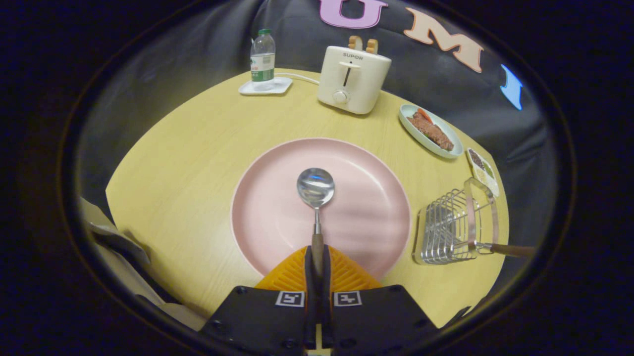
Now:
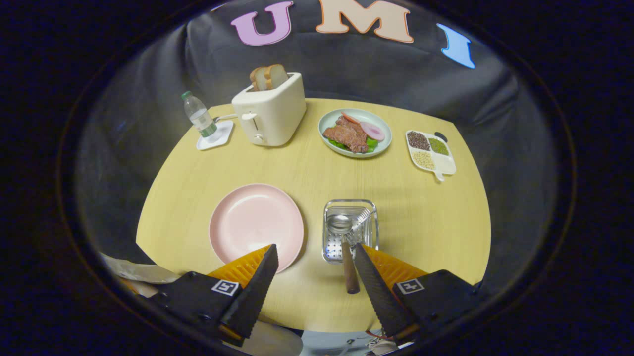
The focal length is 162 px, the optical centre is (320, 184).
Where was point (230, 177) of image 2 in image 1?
[282, 129]
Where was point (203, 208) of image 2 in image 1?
[223, 158]
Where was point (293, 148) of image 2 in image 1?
[372, 122]
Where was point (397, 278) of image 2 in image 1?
on the gripper
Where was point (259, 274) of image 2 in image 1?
on the gripper
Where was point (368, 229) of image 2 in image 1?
[454, 231]
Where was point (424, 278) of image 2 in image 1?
on the gripper
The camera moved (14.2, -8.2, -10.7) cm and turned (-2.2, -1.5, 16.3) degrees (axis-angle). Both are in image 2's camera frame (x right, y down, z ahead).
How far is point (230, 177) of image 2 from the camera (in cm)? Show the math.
Match in image 1: (282, 129)
Lens distortion: too large to triangulate
Depth by eye: about 37.8 cm
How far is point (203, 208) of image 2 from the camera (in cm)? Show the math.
Match in image 1: (223, 158)
Lens distortion: too large to triangulate
Depth by eye: about 33.3 cm
